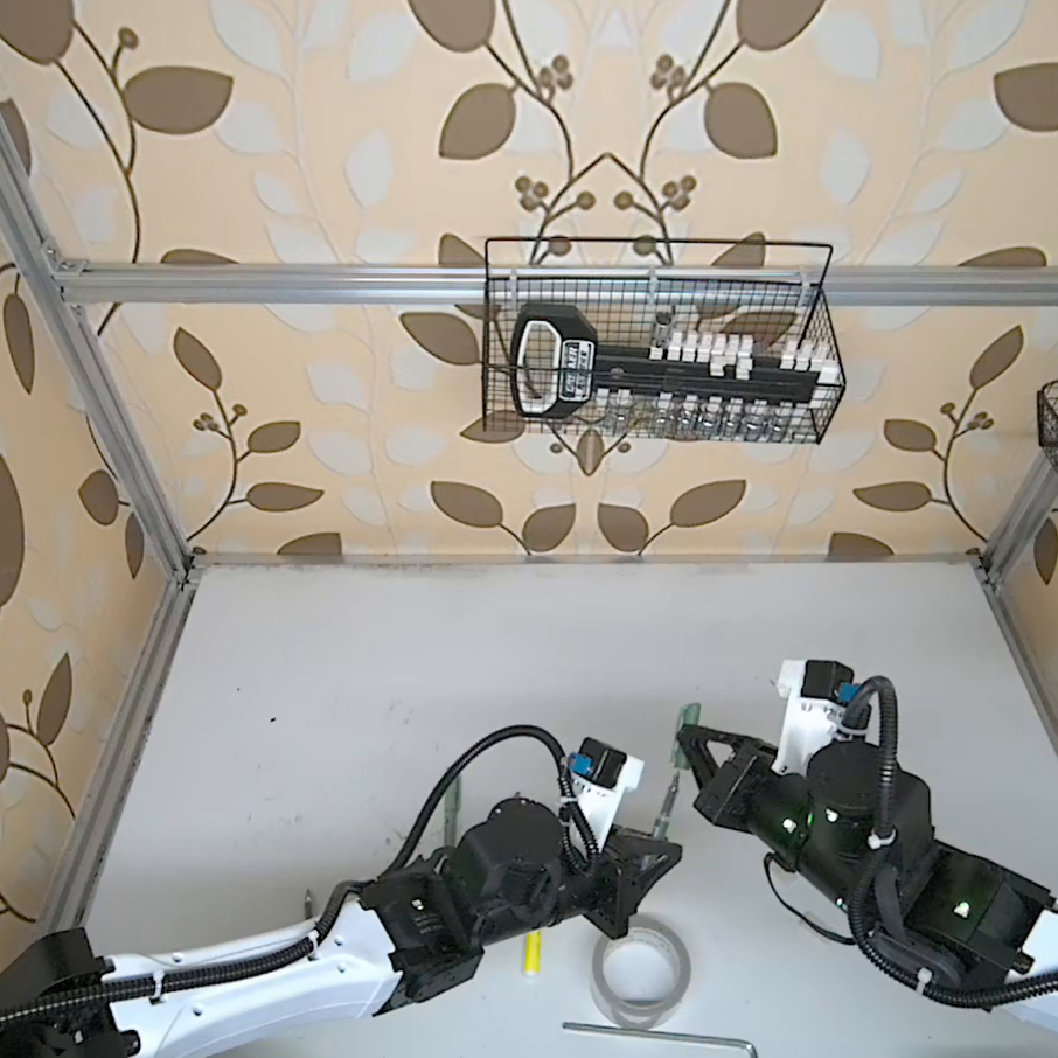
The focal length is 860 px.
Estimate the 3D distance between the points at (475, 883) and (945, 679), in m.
0.77
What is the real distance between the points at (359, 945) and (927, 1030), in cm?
58.3
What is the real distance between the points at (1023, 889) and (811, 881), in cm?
12.8
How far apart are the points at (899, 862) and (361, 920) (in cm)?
34.5
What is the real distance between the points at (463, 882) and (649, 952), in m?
0.35
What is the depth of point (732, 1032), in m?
0.82
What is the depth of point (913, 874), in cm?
54.9
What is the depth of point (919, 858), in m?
0.55
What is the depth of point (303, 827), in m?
0.98
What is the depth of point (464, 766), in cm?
73.3
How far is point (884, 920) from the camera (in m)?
0.54
